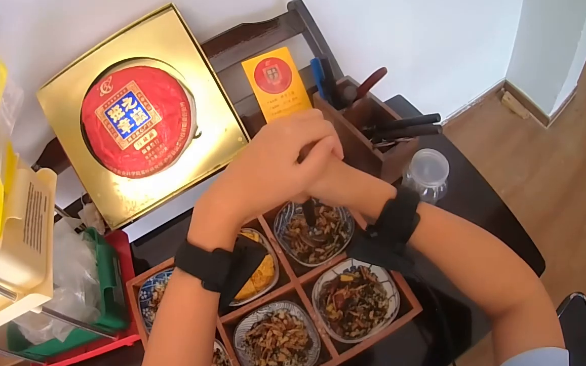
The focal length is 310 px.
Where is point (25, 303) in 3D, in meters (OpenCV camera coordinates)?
(-0.272, 0.127, 0.216)

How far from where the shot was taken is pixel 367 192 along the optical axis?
0.279m

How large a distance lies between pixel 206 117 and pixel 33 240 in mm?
315

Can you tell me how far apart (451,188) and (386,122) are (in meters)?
1.143

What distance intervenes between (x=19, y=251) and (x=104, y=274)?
0.520 ft

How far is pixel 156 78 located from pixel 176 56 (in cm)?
4.8

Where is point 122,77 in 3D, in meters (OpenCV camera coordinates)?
(-0.258, -0.169, 0.413)

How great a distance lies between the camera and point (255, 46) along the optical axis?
51.6cm

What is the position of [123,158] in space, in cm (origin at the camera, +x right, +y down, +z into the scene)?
(-26.2, -4.0, 43.7)

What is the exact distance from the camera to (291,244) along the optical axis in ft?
1.323

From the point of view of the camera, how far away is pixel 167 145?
0.455m

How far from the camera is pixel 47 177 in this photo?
0.324m

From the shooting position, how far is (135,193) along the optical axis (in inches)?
18.32

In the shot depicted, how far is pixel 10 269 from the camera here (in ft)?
0.685

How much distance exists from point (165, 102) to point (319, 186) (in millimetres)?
310

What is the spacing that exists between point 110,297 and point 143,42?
403mm

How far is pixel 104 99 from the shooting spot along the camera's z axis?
40.7cm

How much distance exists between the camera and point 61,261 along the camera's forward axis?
35.0 cm
